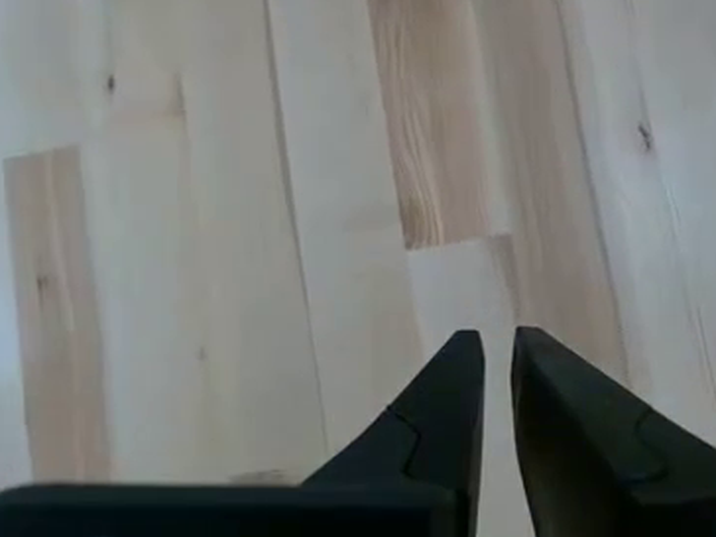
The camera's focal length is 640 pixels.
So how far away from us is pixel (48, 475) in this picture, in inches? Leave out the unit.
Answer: 11.4
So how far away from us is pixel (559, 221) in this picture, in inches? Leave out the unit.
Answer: 9.5
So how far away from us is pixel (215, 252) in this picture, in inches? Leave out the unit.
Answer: 10.9
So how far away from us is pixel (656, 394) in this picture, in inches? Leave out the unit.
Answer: 9.1
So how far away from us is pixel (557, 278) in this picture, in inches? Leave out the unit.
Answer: 9.5
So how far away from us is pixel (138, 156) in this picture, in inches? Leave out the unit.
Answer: 11.3
